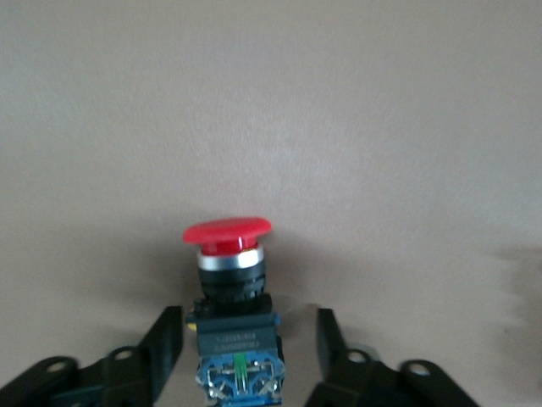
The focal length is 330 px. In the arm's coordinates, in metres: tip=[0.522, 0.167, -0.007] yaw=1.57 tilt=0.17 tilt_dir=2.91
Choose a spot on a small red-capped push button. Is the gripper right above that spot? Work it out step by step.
Small red-capped push button: pixel (230, 236)
Going straight down, the gripper lands at: (251, 324)
Gap right in the picture ≈ -0.008 m
Gap up in the picture ≈ 0.045 m
Picture right, in the arm's axes = (cos(yaw), sin(yaw)) = (cos(1.57), sin(1.57)) = (0.001, 1.000)
Picture up, in the arm's axes = (-sin(yaw), cos(yaw)) = (-1.000, 0.001)
Move = gap right · picture right + gap up · picture up = -0.008 · (0.001, 1.000) + 0.045 · (-1.000, 0.001) = (-0.045, -0.008) m
New position = tip + move = (0.522, 0.167) + (-0.045, -0.008) = (0.477, 0.159) m
Distance to move = √((-0.045)² + (-0.008)²) = 0.046 m
Lined up (within 0.02 m)? 0.046 ≥ 0.02, so no
